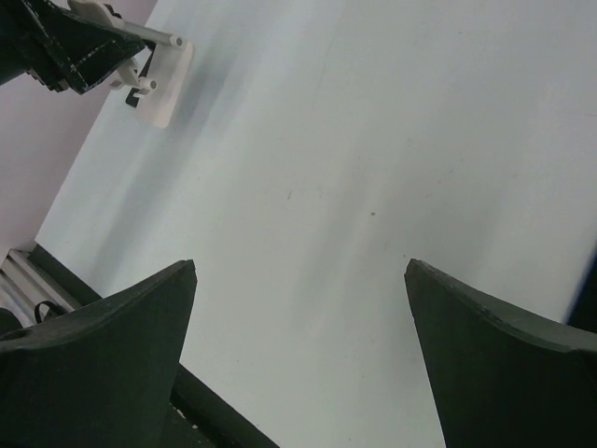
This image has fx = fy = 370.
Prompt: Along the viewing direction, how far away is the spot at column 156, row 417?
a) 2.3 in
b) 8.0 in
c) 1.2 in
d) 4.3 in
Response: d

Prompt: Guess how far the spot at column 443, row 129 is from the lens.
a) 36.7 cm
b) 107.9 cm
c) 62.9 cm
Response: a

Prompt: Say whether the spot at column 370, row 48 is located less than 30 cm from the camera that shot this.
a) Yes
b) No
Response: b

